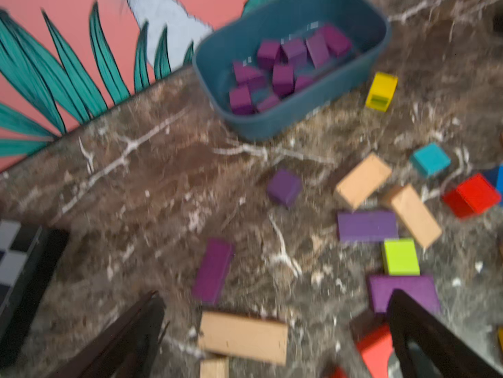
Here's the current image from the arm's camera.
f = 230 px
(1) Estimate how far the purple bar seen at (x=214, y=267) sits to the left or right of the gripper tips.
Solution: left: 2.6 inches
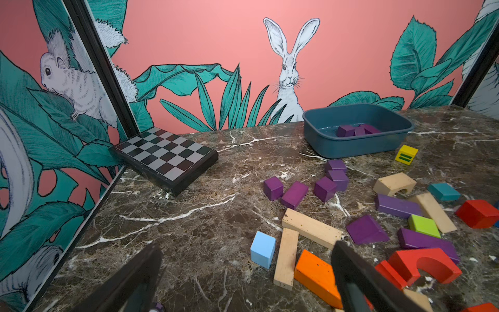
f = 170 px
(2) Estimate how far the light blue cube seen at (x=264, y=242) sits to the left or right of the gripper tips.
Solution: right: 1.1 inches
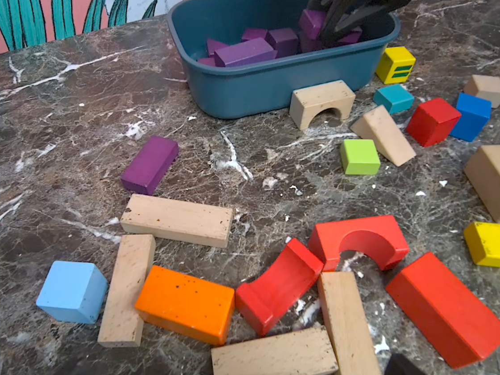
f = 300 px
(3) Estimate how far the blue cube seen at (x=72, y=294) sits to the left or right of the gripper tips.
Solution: left: 4.1 inches
